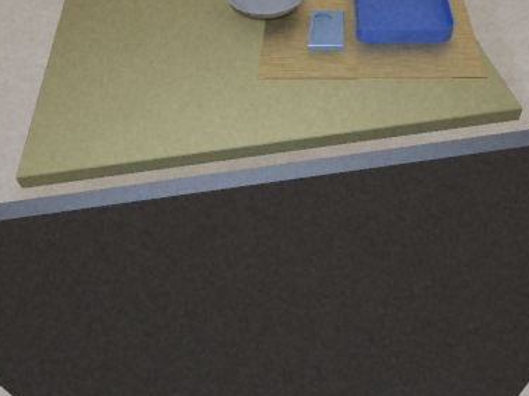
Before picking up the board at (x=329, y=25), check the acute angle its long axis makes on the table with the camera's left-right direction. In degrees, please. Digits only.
84

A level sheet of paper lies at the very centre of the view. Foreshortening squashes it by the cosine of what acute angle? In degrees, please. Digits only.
39

